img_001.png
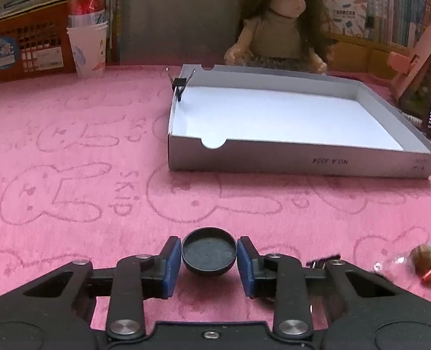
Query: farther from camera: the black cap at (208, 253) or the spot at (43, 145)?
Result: The spot at (43, 145).
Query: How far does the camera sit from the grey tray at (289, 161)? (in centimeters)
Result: About 25.2 cm.
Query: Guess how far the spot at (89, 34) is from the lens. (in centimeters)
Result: About 41.9 cm.
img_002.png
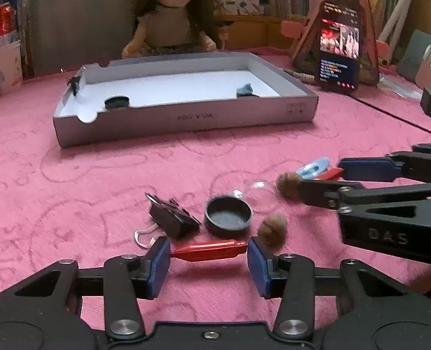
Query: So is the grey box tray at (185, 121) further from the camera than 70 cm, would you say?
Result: No.
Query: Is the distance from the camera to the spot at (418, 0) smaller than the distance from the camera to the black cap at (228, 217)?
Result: No.
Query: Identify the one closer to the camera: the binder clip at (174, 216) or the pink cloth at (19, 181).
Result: The binder clip.
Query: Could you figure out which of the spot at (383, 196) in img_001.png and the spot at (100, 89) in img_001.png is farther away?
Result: The spot at (100, 89) in img_001.png.
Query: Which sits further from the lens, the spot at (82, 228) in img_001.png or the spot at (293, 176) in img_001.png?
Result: The spot at (293, 176) in img_001.png.
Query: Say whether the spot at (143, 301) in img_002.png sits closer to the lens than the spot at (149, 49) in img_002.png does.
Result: Yes.
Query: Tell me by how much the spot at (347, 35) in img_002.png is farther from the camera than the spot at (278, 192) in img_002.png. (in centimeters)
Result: About 19.8 cm.
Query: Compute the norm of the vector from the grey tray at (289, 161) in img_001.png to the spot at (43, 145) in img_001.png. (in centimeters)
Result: About 25.9 cm.
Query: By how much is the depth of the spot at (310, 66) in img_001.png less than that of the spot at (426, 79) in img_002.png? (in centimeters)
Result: 7.3 cm.
